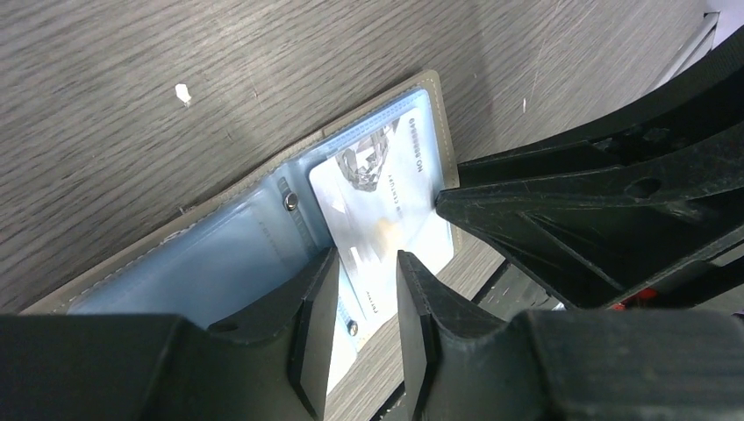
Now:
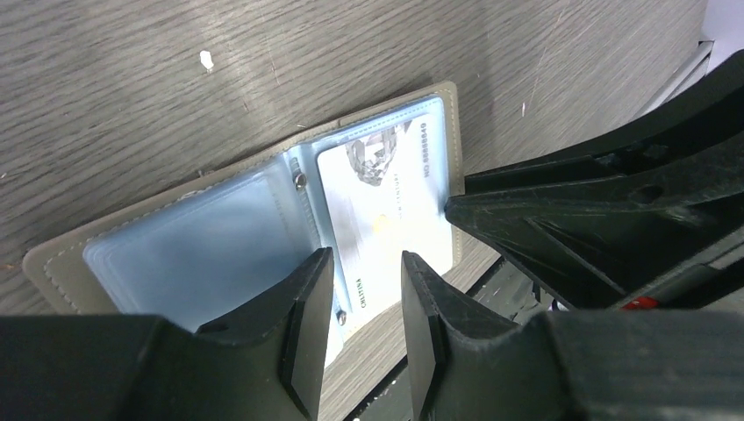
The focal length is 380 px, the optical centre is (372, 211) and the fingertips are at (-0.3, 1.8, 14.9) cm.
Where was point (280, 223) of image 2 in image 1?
[271, 250]
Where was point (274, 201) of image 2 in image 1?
[261, 229]
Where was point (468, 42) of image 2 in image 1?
[463, 42]
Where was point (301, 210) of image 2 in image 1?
[294, 231]
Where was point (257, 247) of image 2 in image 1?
[248, 281]
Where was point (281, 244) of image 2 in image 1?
[274, 271]
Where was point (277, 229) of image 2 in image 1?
[269, 257]
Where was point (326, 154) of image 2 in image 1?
[317, 169]
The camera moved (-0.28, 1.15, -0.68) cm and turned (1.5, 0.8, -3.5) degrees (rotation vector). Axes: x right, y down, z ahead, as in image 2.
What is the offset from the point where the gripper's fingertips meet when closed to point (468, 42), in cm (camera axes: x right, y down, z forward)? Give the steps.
Match in image 1: (463, 42)
Lens distortion: small
Corrected for the turn = (463, 42) rotated by (-1.5, -0.8, 3.5) degrees = (466, 60)
Parallax in y = 60 - 42 = 18 px
Pixels from centre = 60 - 211 = -151 px
Depth = (focal length * move down - pixels from centre * move ahead) / parallax = (380 * 1.15 - (-151) * (-0.68)) / 18 = (437 - 102.68) / 18 = 334.32 / 18 = 18.6 cm
Right of the camera = (x - centre x) * depth / focal length = (468 - 372) * 18.6 / 380 = 4.7 cm
Down from the camera = (y - centre y) * depth / focal length = (42 - 211) * 18.6 / 380 = -8.3 cm
From the fingertips = (right, down, depth) - fingertips = (4.7, -8.3, 18.6) - (-0.3, 1.8, 14.9) = (5.0, -10.1, 3.7) cm
Between the fingers? no
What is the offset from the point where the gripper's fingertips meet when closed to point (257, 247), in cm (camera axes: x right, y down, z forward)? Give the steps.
Match in image 1: (248, 281)
Lens distortion: small
Corrected for the turn = (248, 281) rotated by (-1.5, -0.8, 3.5) degrees = (237, 284)
Parallax in y = 284 - 247 = 37 px
Pixels from centre = 284 - 211 = 73 px
Depth = (focal length * move down - pixels from centre * move ahead) / parallax = (380 * 1.15 - 73 * (-0.68)) / 37 = (437 - (-49.64)) / 37 = 486.64 / 37 = 13.2 cm
Right of the camera = (x - centre x) * depth / focal length = (257 - 372) * 13.2 / 380 = -4.0 cm
Down from the camera = (y - centre y) * depth / focal length = (247 - 211) * 13.2 / 380 = 1.3 cm
From the fingertips = (right, down, depth) - fingertips = (-4.0, 1.3, 13.2) - (-0.3, 1.8, 14.9) = (-3.7, -0.5, -1.7) cm
Between the fingers? maybe
